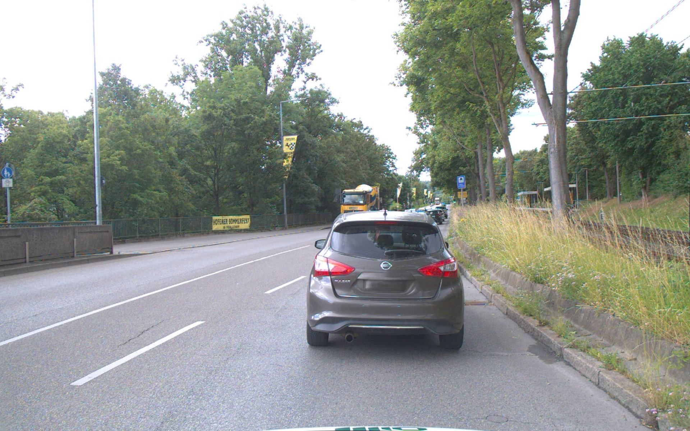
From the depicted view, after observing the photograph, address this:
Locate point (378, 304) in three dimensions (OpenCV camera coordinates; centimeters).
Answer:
(28, 89, 585)

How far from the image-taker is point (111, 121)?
3277 cm

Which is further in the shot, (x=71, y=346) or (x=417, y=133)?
(x=417, y=133)

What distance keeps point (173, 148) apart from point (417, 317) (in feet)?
107

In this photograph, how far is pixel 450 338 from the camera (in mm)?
6513

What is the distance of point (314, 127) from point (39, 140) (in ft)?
125

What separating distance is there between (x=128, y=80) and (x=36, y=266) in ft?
86.1

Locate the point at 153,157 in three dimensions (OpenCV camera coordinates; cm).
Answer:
(-1141, -303, 3352)

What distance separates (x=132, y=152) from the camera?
3288 centimetres

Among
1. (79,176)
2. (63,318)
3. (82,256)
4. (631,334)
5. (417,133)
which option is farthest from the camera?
(417,133)

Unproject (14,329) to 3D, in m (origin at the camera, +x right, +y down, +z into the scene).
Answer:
(-4.37, 1.46, 7.55)

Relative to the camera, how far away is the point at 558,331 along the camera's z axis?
674 cm

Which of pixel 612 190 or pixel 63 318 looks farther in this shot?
pixel 612 190

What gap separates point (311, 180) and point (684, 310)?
165 feet

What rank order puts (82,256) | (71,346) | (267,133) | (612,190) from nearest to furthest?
(71,346) < (82,256) < (267,133) < (612,190)

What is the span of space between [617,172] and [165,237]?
41.1 metres

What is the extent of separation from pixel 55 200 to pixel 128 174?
4999mm

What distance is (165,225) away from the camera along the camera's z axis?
34252mm

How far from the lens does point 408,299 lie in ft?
19.7

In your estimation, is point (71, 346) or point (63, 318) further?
point (63, 318)

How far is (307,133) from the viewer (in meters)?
66.7

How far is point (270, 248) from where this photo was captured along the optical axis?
2398cm

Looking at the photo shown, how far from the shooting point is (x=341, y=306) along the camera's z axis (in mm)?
5982
